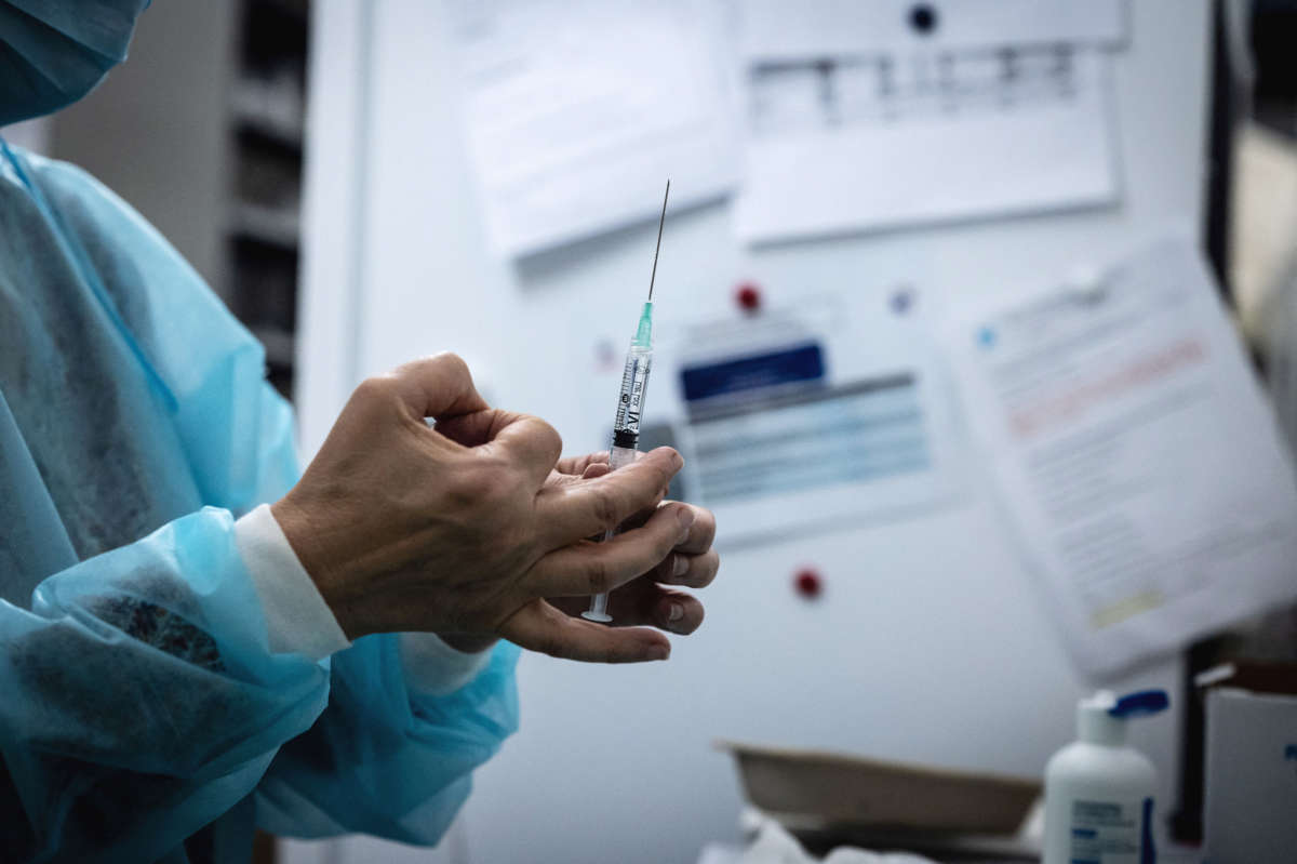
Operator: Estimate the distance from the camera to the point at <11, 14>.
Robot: Approx. 57.6 centimetres
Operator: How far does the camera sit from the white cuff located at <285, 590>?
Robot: Approx. 50.3 centimetres
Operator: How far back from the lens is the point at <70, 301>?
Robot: Approx. 65.0 centimetres
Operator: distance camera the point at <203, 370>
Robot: Approx. 68.8 centimetres
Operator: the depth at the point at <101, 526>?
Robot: Approx. 62.5 centimetres
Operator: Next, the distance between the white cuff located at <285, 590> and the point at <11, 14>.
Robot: Approx. 27.7 centimetres
